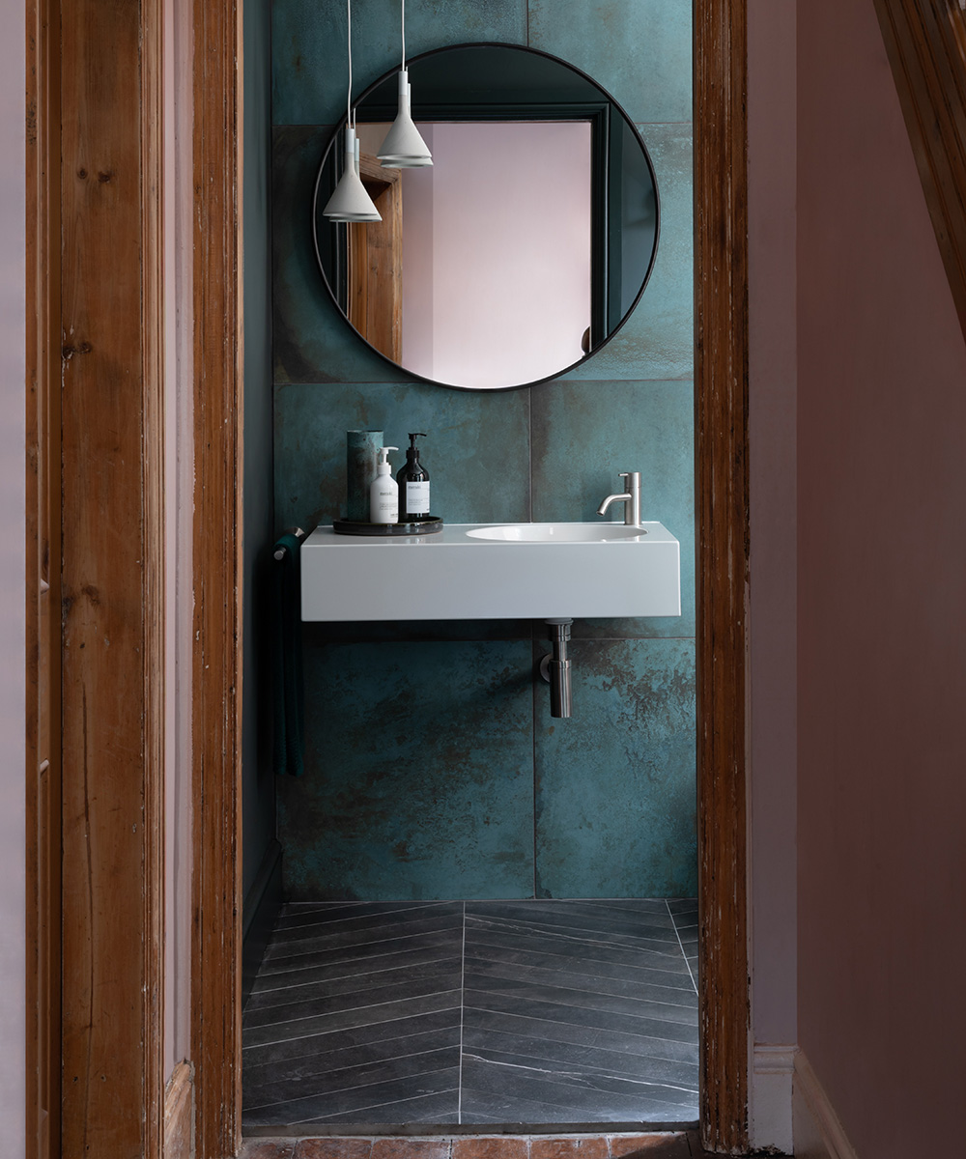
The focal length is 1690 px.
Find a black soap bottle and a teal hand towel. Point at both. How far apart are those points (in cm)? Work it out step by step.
Black soap bottle: pixel (412, 483), depth ≈ 380.4 cm
Teal hand towel: pixel (287, 657), depth ≈ 374.5 cm
Gap across the image ≈ 47.9 cm
Depth gap = 380.4 - 374.5 = 5.9 cm
Total distance = sqrt(gap across the image^2 + depth gap^2) = sqrt(47.9^2 + 5.9^2) = 48.3 cm
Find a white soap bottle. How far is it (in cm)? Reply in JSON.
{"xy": [383, 491], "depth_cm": 375.3}
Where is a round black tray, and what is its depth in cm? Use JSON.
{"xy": [388, 527], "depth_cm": 373.1}
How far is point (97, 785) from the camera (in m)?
2.663
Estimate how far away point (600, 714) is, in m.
3.986
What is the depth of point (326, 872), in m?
3.990
